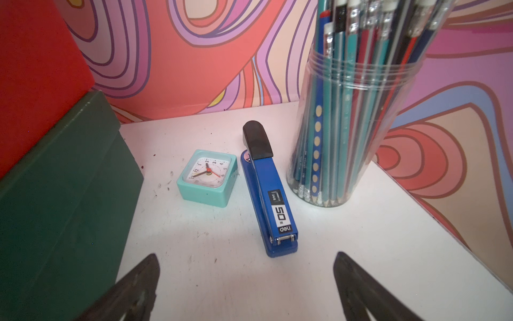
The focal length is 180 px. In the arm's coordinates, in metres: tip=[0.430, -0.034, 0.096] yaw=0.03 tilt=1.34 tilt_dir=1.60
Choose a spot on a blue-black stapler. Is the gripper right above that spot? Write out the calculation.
Blue-black stapler: at (278, 231)
Where the gripper would land: (248, 309)
Gap right in the picture: about 0.027 m
Gap up in the picture: about 0.047 m
Picture right, in the arm's axes = (cos(yaw), sin(yaw)) = (cos(0.03), sin(0.03)) = (1.000, 0.030)
Picture up, in the arm's axes = (-sin(yaw), cos(yaw)) = (-0.030, 1.000)
Move = gap right * picture right + gap up * picture up = 0.027 * (1.000, 0.030) + 0.047 * (-0.030, 1.000) = (0.026, 0.048) m
Goal = tip + move = (0.430, -0.034) + (0.026, 0.048) = (0.456, 0.014) m
Distance to move = sqrt(0.026^2 + 0.048^2) = 0.055 m
Lined up (within 0.02 m)? 0.055 >= 0.02, so no
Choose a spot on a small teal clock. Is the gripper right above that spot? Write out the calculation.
Small teal clock: at (205, 182)
Where the gripper would land: (248, 309)
Gap right in the picture: about -0.052 m
Gap up in the picture: about 0.108 m
Picture right, in the arm's axes = (cos(yaw), sin(yaw)) = (cos(0.03), sin(0.03)) = (1.000, 0.030)
Picture up, in the arm's axes = (-sin(yaw), cos(yaw)) = (-0.030, 1.000)
Move = gap right * picture right + gap up * picture up = -0.052 * (1.000, 0.030) + 0.108 * (-0.030, 1.000) = (-0.055, 0.106) m
Goal = tip + move = (0.430, -0.034) + (-0.055, 0.106) = (0.375, 0.072) m
Distance to move = sqrt((-0.055)^2 + 0.106^2) = 0.119 m
Lined up (within 0.02 m)? 0.119 >= 0.02, so no
